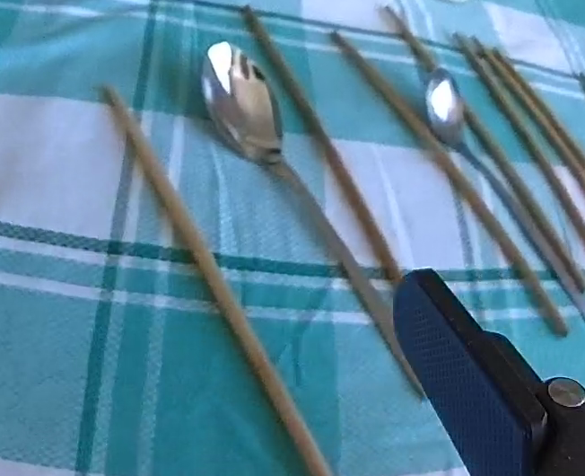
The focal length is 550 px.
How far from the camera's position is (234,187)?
0.867 ft

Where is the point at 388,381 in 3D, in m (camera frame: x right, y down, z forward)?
(0.044, 0.064, 0.238)

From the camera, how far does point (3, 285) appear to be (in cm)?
20.4

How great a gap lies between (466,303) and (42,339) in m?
0.197

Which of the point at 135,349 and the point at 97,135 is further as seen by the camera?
the point at 97,135

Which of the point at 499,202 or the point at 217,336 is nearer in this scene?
the point at 217,336

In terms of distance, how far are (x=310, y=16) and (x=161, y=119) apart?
0.141 metres

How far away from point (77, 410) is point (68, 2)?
0.237m

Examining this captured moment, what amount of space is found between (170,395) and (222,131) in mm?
131

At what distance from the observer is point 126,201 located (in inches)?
9.52

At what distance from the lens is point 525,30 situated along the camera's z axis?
426mm

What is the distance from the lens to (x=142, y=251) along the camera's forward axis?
23.3cm

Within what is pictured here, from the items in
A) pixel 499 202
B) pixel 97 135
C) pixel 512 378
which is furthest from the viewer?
pixel 499 202

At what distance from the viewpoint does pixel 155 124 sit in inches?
10.52

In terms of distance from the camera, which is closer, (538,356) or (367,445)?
(367,445)

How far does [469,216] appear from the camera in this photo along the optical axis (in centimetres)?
30.0

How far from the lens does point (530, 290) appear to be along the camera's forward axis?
0.287 meters

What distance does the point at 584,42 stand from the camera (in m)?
0.453

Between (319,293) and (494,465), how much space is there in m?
0.170

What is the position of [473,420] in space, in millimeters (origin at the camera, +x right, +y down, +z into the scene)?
(32, 32, 90)

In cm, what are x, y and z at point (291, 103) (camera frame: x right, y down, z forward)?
(0.0, -7.4, 30.3)

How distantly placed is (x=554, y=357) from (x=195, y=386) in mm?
187

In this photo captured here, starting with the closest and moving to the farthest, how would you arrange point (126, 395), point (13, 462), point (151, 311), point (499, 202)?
point (13, 462), point (126, 395), point (151, 311), point (499, 202)
